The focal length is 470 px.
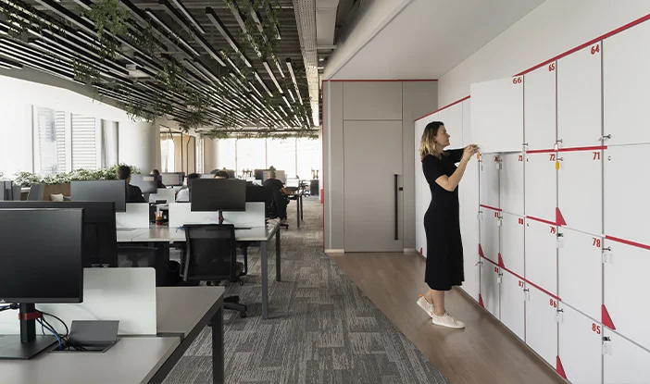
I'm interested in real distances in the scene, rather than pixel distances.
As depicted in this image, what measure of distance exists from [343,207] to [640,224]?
5.89m

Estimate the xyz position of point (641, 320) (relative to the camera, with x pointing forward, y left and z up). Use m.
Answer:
(2.45, -1.67, -0.68)

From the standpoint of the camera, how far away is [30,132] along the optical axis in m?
11.0

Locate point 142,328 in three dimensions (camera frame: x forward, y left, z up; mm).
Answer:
(1891, 743, -553)

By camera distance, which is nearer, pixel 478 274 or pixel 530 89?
pixel 530 89

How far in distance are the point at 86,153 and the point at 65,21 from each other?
8.94 meters

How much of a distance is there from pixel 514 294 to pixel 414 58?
3.83 meters

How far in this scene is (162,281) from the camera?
382cm

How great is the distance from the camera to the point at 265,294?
15.7 ft

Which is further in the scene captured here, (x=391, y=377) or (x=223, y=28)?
(x=223, y=28)

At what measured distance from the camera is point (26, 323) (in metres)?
1.85

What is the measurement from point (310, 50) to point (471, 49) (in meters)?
2.26

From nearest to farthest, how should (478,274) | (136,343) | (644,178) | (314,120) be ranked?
(136,343) < (644,178) < (478,274) < (314,120)

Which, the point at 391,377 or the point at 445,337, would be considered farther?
the point at 445,337

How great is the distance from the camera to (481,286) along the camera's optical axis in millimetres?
4922

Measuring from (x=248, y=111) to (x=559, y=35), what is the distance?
1149cm

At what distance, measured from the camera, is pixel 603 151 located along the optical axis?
2.76m

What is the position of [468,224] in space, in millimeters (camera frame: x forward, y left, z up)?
(5273, -1621, -367)

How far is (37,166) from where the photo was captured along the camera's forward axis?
11.4 metres

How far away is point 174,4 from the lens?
5.10m

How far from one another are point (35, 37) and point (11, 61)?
1.64 metres

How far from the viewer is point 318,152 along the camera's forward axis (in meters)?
24.9

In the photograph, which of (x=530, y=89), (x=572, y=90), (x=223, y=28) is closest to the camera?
(x=572, y=90)
